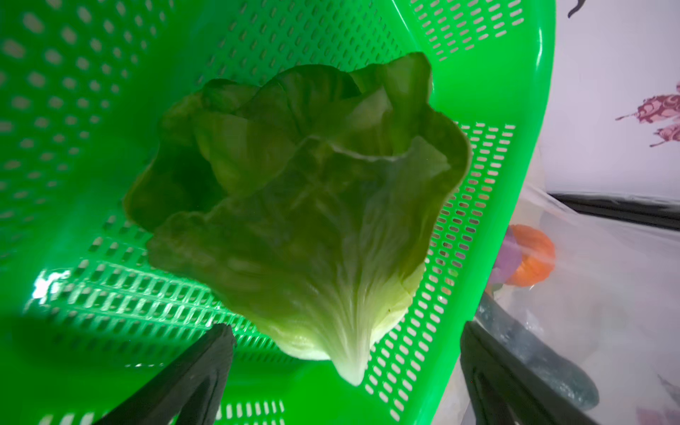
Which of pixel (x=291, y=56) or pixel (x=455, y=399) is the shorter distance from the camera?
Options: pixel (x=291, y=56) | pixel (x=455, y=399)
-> pixel (x=291, y=56)
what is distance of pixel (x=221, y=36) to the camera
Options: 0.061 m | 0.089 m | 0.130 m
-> 0.130 m
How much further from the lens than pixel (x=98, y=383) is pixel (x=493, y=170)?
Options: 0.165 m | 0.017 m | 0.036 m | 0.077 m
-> 0.077 m
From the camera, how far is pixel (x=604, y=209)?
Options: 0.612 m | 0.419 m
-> 0.612 m
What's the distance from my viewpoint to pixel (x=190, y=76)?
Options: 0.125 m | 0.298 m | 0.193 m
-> 0.125 m
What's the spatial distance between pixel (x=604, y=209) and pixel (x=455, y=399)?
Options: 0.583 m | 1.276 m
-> 0.583 m
